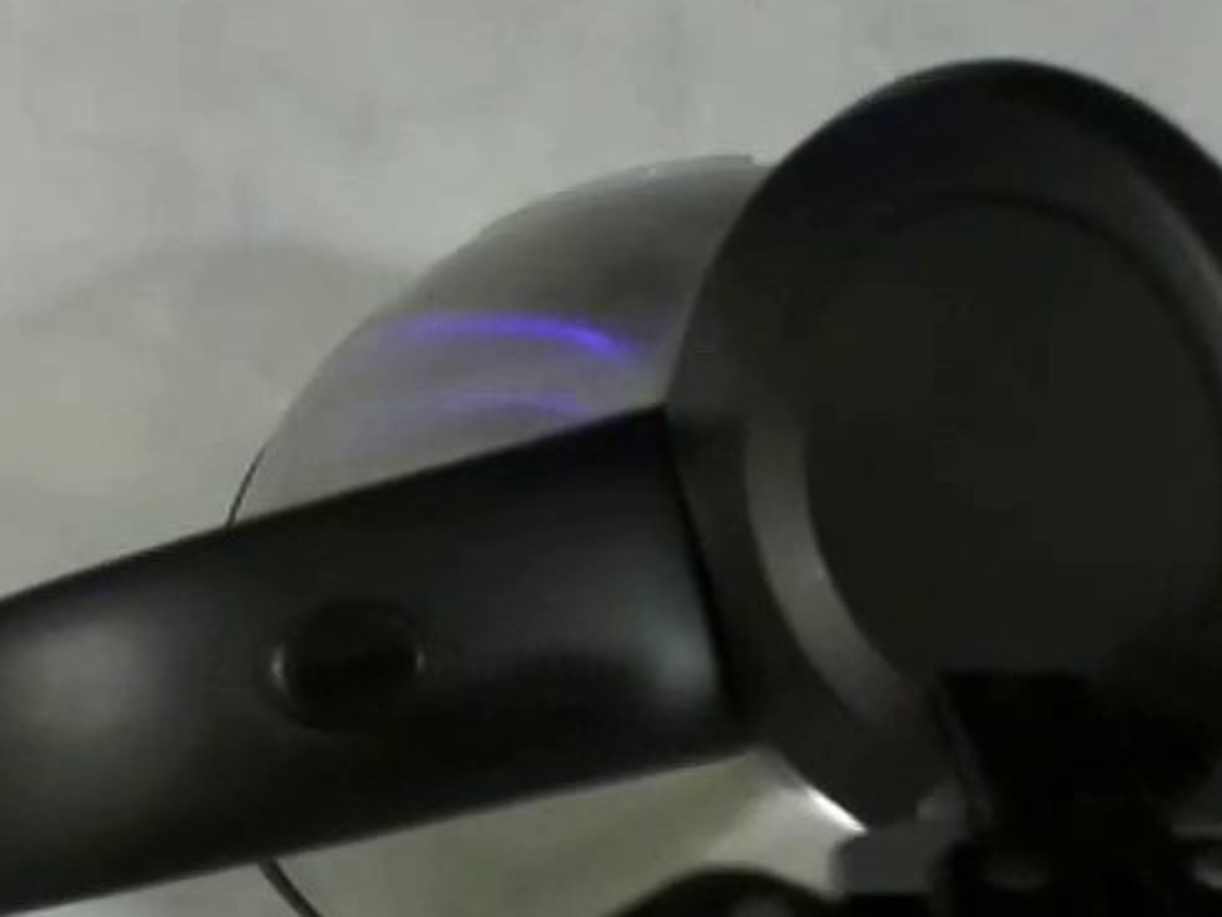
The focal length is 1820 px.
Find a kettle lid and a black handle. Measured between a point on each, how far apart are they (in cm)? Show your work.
Kettle lid: pixel (1022, 423), depth ≈ 20.2 cm
Black handle: pixel (413, 652), depth ≈ 20.3 cm
Gap across the image ≈ 7.2 cm
Depth gap = 20.3 - 20.2 = 0.1 cm
Distance = sqrt(gap across the image^2 + depth gap^2) = sqrt(7.2^2 + 0.1^2) = 7.2 cm
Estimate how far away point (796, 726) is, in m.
0.20
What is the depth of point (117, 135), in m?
0.43
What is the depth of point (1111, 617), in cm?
20.0
